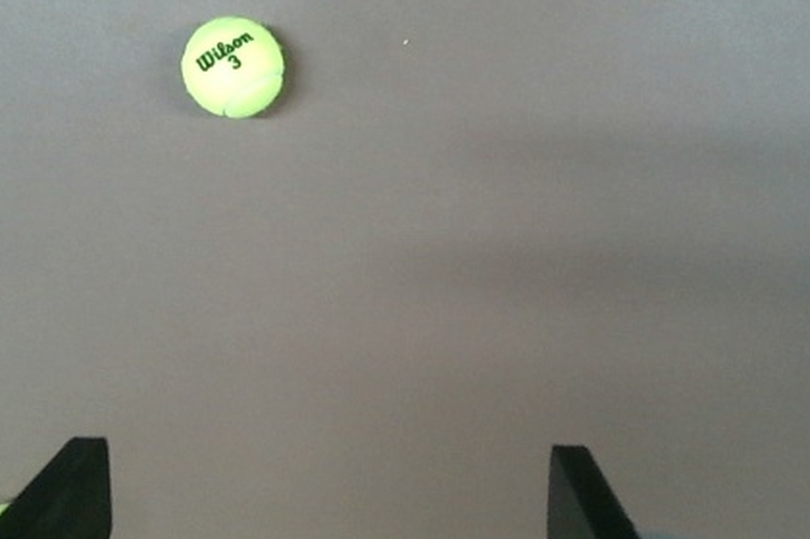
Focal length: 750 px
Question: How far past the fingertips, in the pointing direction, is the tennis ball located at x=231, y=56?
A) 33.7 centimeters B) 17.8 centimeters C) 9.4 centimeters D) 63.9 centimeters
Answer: A)

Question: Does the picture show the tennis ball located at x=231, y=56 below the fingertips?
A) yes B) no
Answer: B)

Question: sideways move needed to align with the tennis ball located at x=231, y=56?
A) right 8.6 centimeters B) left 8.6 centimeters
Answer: B)

